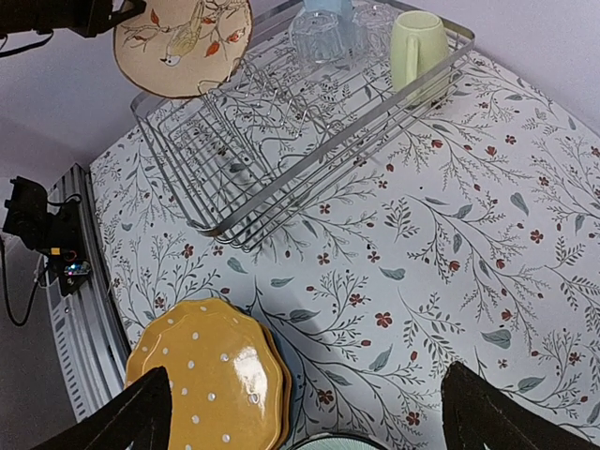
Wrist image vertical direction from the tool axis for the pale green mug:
Up
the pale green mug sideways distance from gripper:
Right 13.5 cm
